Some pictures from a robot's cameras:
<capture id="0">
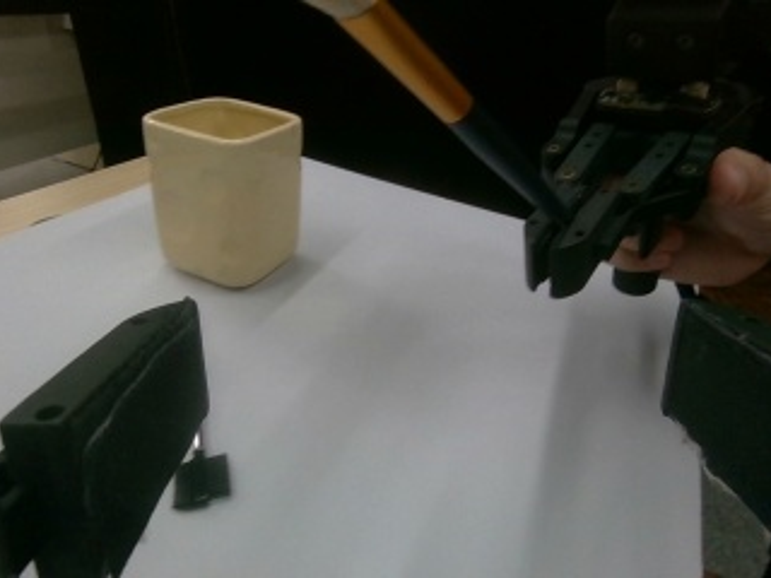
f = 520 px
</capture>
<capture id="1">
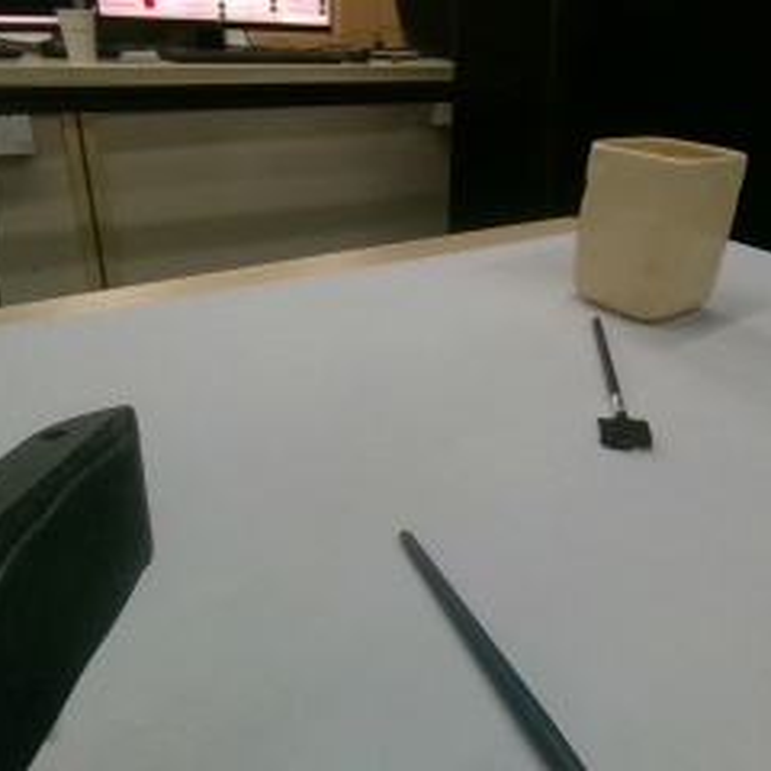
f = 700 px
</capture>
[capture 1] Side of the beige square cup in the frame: right.
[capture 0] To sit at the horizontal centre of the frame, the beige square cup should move right.
